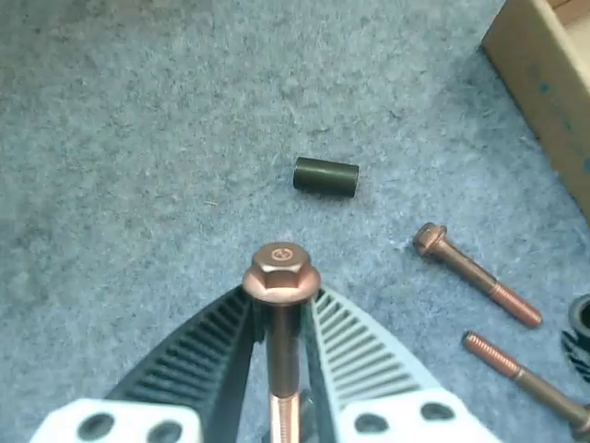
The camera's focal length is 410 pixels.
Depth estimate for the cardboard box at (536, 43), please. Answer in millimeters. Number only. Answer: 197
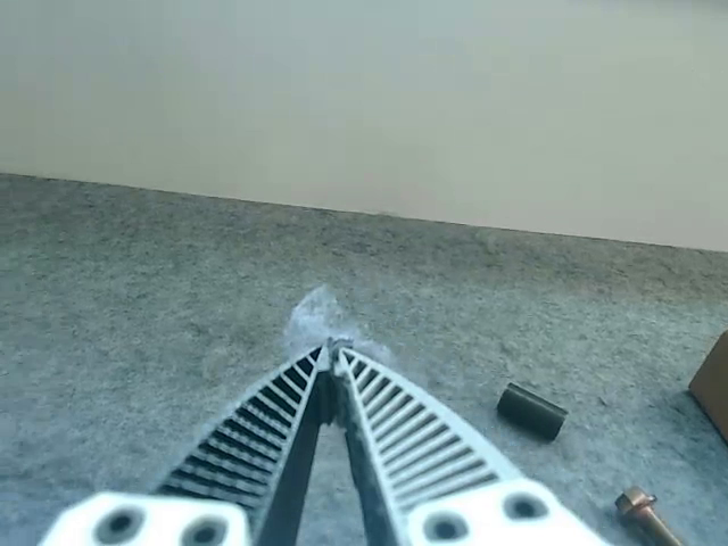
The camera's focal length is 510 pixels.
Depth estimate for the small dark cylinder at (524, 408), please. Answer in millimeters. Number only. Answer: 284
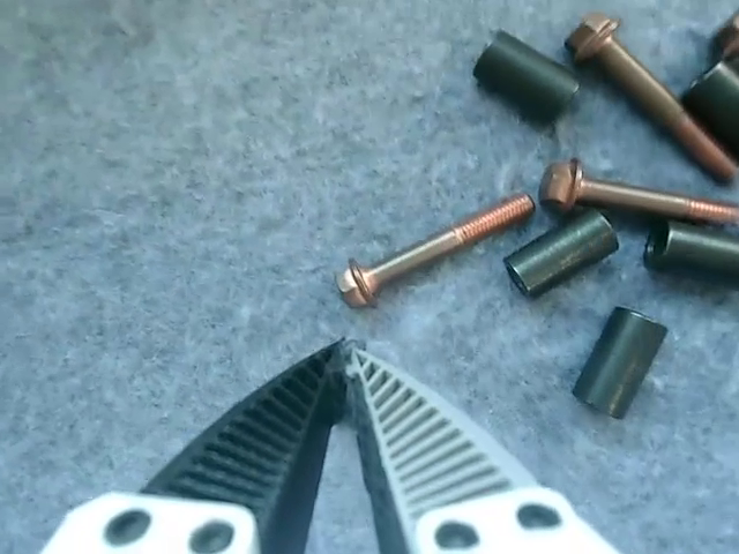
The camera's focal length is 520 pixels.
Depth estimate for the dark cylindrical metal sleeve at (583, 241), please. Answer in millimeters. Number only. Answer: 172
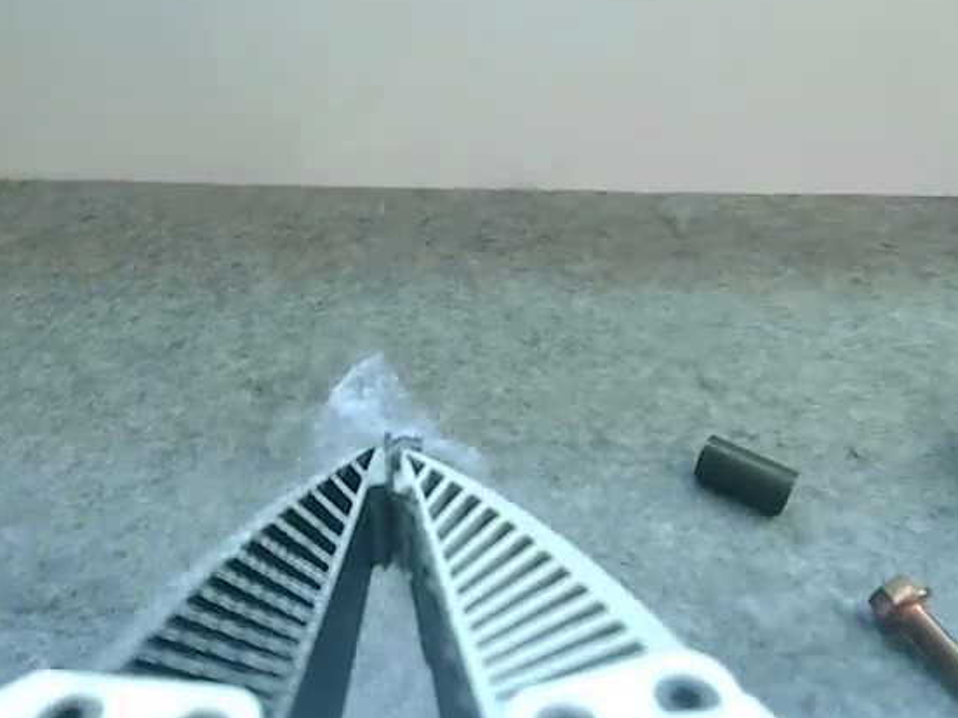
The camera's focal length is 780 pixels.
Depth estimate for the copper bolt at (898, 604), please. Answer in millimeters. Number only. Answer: 252
